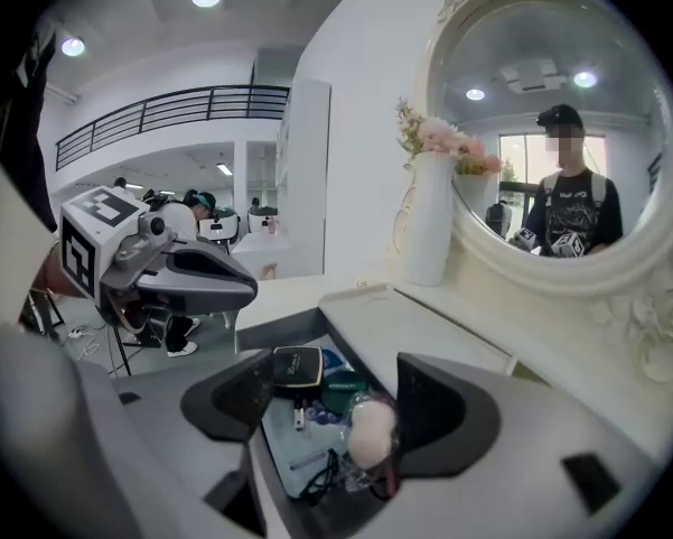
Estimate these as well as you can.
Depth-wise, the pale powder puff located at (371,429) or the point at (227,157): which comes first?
pale powder puff located at (371,429)
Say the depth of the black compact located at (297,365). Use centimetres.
17.4
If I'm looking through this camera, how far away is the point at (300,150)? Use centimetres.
90.2
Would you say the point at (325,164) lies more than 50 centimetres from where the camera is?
yes
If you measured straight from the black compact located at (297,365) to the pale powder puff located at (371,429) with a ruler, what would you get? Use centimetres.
10.4
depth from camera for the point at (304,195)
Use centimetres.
100.4
